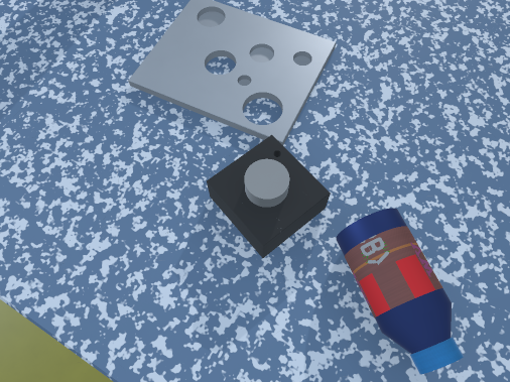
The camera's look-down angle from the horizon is 64 deg.
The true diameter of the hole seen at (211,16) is 1 inch.
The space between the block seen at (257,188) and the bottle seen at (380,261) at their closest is 1 inch.
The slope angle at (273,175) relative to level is 0 deg.
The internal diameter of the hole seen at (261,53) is 1 inch.
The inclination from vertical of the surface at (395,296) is 57 deg.
